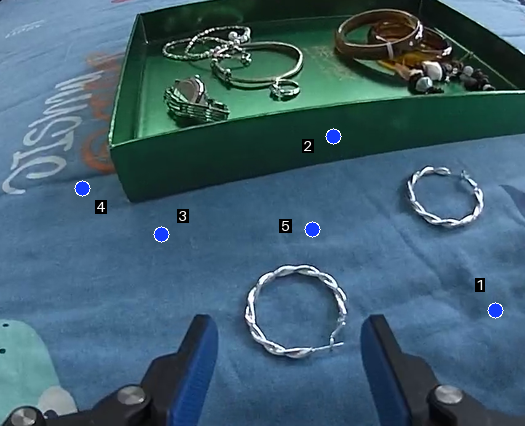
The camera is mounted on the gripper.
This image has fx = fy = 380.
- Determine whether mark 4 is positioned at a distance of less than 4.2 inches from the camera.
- Nope
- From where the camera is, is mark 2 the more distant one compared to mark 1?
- Yep
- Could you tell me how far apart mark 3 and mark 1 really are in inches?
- roughly 6.0 inches
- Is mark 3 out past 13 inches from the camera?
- Nope
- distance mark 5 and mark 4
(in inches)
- Somewhere around 5.0 inches.
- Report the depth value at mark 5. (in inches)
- 6.5 inches.
